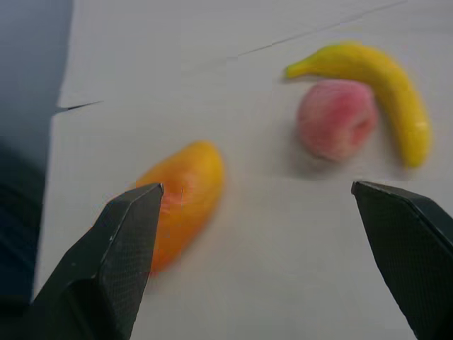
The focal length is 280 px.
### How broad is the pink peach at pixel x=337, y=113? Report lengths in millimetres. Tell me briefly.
The pink peach at pixel x=337, y=113: about 56 millimeters.

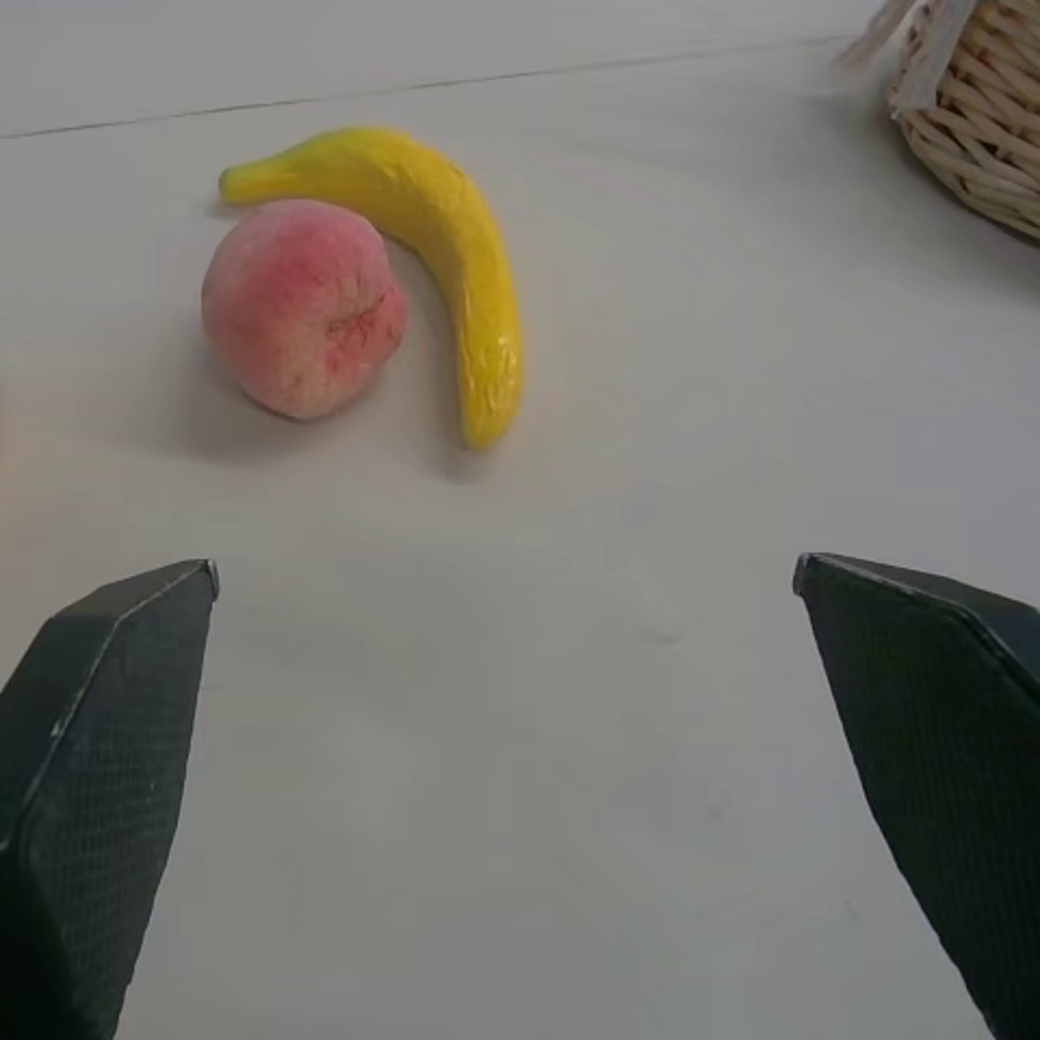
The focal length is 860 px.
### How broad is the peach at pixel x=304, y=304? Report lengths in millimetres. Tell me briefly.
The peach at pixel x=304, y=304: about 53 millimeters.

